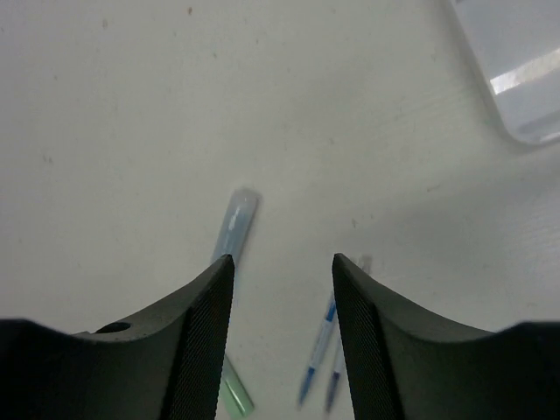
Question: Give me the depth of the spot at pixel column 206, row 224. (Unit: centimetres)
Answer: 32.7 centimetres.

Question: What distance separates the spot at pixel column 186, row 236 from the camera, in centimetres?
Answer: 33.9 centimetres.

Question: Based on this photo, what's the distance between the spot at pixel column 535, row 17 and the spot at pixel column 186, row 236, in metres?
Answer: 0.313 metres.

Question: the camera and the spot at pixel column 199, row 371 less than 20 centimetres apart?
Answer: Yep.

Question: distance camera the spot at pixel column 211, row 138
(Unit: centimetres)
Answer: 30.9 centimetres.

